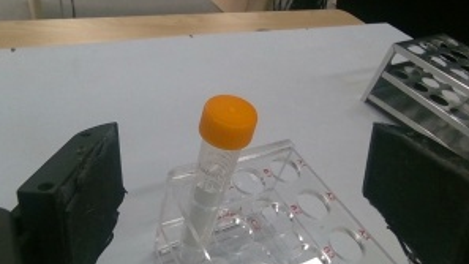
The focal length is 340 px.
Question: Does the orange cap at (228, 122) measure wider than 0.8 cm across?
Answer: Yes.

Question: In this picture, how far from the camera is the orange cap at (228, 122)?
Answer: Around 12.4 cm.

